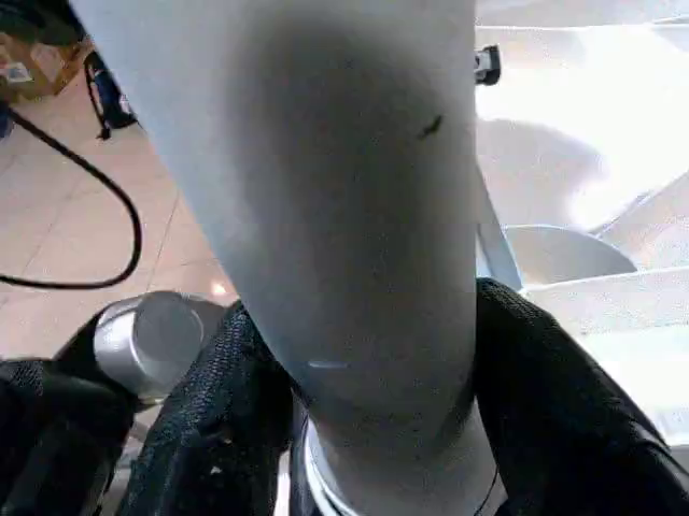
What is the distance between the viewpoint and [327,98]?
50 mm

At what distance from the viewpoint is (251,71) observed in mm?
48

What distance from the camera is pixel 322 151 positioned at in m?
0.053

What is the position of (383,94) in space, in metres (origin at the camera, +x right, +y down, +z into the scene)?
(0.005, -0.020, 0.050)

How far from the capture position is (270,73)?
0.048m

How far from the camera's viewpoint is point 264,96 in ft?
0.162

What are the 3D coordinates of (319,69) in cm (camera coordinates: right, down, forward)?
(-0.3, -2.2, 4.8)

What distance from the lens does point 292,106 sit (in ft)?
0.164

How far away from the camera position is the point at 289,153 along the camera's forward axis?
5.3 centimetres

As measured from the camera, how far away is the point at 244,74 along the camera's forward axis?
1.89 inches
